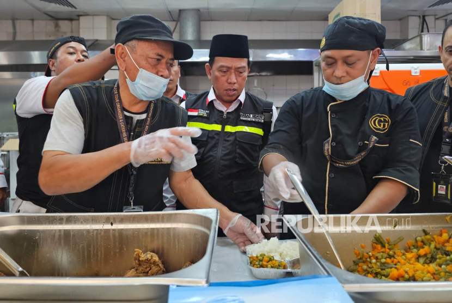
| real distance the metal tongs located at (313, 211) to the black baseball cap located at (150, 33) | 0.71 metres. |
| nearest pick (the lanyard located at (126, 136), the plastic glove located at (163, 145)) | The plastic glove. |
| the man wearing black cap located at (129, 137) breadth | 0.47 metres. |
